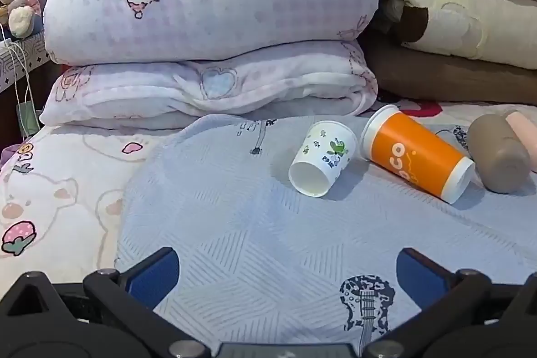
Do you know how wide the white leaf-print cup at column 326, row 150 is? It's about 55 millimetres across.
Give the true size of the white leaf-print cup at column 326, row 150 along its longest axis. Looks like 99 millimetres.
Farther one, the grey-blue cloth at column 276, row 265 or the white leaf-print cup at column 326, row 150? The white leaf-print cup sits farther back.
